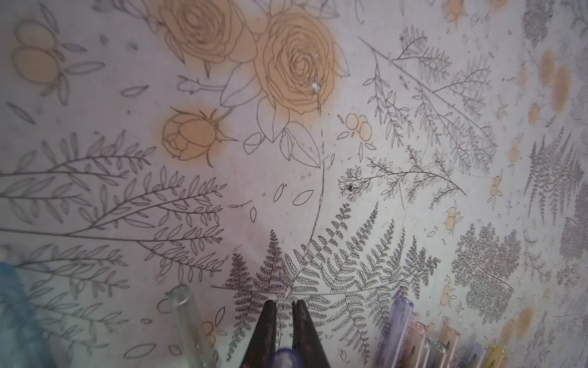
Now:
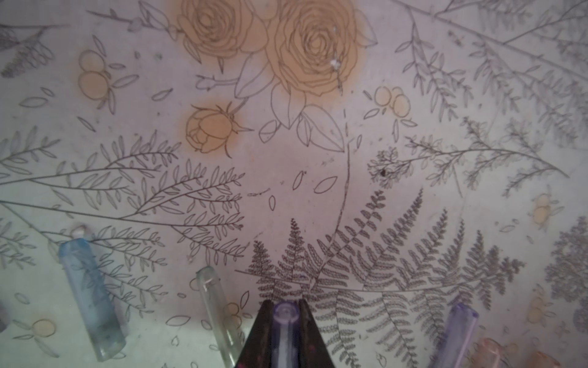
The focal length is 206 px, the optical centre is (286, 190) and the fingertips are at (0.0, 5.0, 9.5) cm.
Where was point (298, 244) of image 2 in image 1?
[276, 254]
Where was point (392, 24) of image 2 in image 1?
[361, 61]
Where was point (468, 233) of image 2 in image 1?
[407, 238]
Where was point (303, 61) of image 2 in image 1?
[288, 80]
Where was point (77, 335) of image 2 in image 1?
out of view
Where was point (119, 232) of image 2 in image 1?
[64, 252]
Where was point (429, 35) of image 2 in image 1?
[387, 76]
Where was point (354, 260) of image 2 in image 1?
[324, 267]
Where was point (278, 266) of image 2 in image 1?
[256, 278]
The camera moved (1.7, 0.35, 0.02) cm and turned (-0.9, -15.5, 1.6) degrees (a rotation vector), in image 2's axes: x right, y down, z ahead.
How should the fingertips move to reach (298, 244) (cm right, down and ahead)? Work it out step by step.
Same point in image 1: (276, 254)
Lens distortion: small
With the camera's turn undone = (276, 254) rotated by (0.9, 15.5, -1.6) degrees = (334, 251)
Parallax in x = 334 - 298 = 36 px
Pixels from centre = 334 - 286 = 48 px
Depth = (focal length · move right - pixels from centre · move ahead) / parallax = (206 · 1.7 - 48 · 0.02) / 36 = (350.2 - 0.96) / 36 = 349.24 / 36 = 9.7 cm
Right of the camera = (x - centre x) · depth / focal length = (298 - 286) · 9.7 / 206 = 0.6 cm
Down from the camera = (y - centre y) · depth / focal length = (244 - 190) · 9.7 / 206 = 2.5 cm
Offset = (right, down, depth) - fingertips = (0.6, 2.5, 9.7) - (0.0, 5.0, 9.5) = (0.6, -2.5, 0.2) cm
Between the fingers? no
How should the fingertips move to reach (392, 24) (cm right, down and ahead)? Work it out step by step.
Same point in image 1: (361, 61)
Lens distortion: small
With the camera's turn undone = (361, 61) rotated by (0.9, 15.5, -1.6) degrees = (430, 33)
Parallax in x = 430 - 392 = 38 px
Pixels from centre = 430 - 286 = 144 px
Depth = (focal length · move right - pixels from centre · move ahead) / parallax = (206 · 1.7 - 144 · 0.02) / 38 = (350.2 - 2.88) / 38 = 347.32 / 38 = 9.1 cm
Right of the camera ≈ 4.7 cm
Down from the camera ≈ -6.9 cm
Offset = (right, down, depth) - fingertips = (4.7, -6.9, 9.1) - (0.0, 5.0, 9.5) = (4.7, -11.9, -0.4) cm
Between the fingers? no
